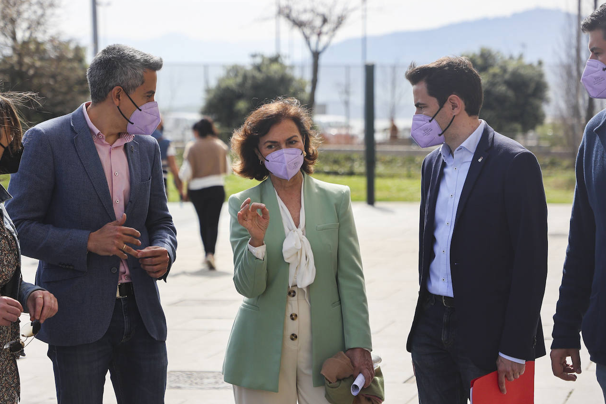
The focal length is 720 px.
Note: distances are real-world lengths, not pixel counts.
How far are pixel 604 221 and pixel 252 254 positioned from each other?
4.55ft

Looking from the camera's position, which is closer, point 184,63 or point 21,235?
point 21,235

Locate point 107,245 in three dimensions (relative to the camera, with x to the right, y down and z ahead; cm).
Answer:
(-78, 17, 288)

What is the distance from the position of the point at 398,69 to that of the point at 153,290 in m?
53.7

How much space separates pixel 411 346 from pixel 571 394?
223 cm

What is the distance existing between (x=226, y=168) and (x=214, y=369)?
188 inches

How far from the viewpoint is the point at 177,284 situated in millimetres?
8729

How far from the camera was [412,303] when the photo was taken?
7.54m

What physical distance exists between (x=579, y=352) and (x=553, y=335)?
0.14 metres

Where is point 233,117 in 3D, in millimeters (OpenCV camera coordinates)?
(-3082, -3748, 32015)

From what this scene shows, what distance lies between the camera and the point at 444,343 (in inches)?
119

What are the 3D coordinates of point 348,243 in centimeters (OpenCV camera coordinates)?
(20, 18, 317)

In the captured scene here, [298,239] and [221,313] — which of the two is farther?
[221,313]

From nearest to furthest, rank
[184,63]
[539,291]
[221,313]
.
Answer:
1. [539,291]
2. [221,313]
3. [184,63]

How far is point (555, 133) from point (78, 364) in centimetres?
2893

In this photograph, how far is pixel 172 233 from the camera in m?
3.37

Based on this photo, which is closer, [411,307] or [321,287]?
[321,287]

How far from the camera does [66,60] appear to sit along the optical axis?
21.3m

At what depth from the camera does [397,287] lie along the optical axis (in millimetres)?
8337

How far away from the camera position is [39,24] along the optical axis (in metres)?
20.6

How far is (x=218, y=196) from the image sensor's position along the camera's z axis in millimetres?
9793

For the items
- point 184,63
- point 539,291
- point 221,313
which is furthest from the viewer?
point 184,63

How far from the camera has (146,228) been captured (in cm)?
338
